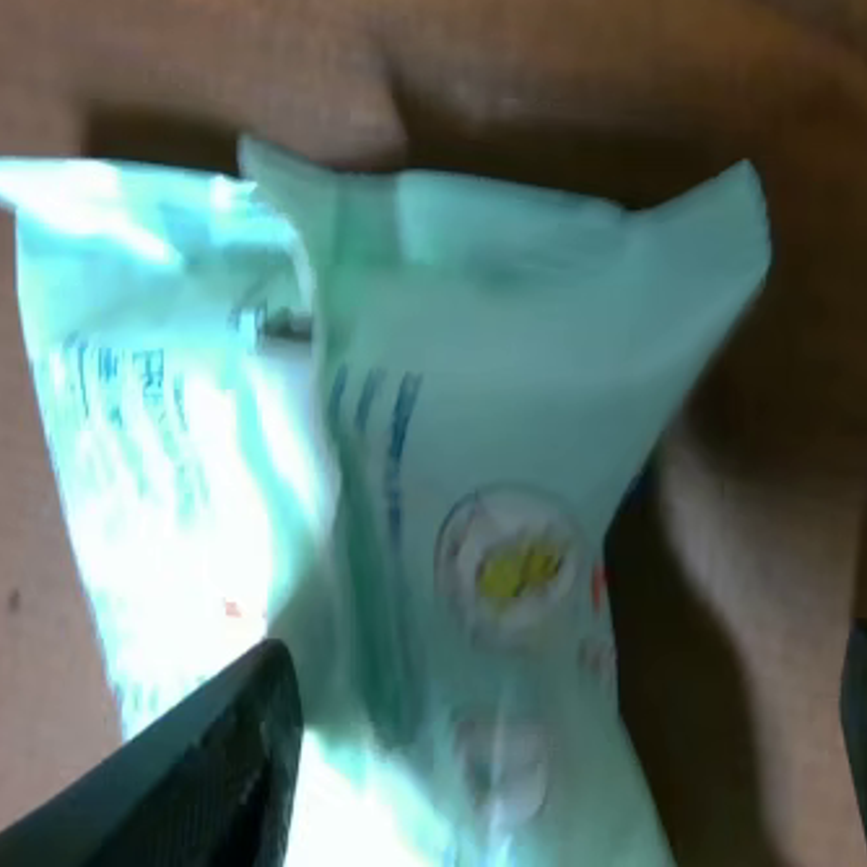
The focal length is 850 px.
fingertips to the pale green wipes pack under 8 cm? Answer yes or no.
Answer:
Yes
